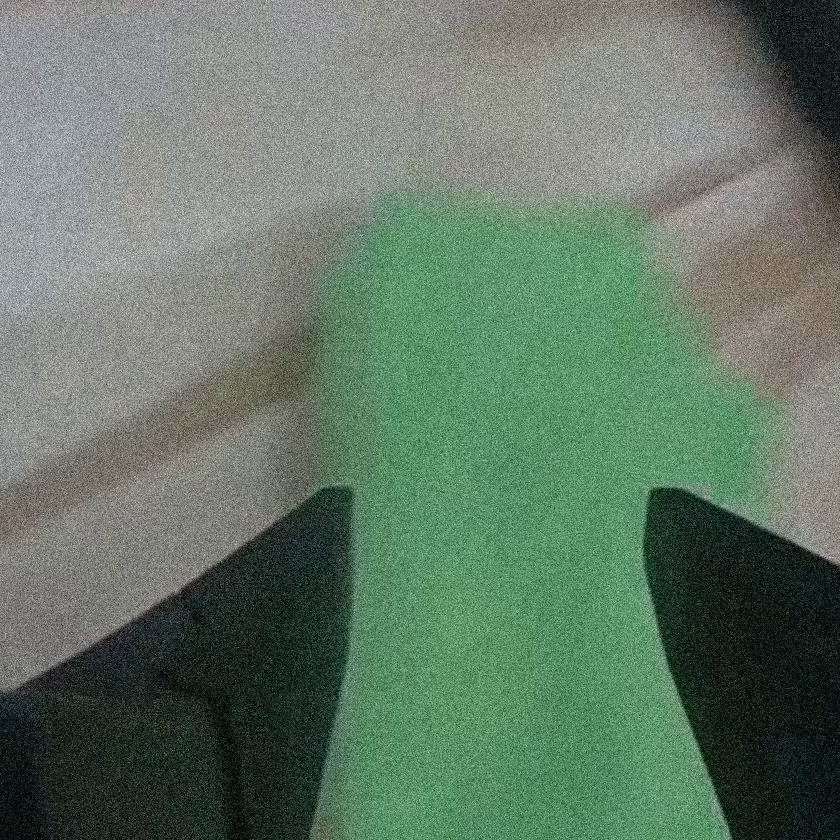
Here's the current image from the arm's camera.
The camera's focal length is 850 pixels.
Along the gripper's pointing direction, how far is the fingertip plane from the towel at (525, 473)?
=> 4.9 in
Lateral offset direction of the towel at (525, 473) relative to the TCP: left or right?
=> right
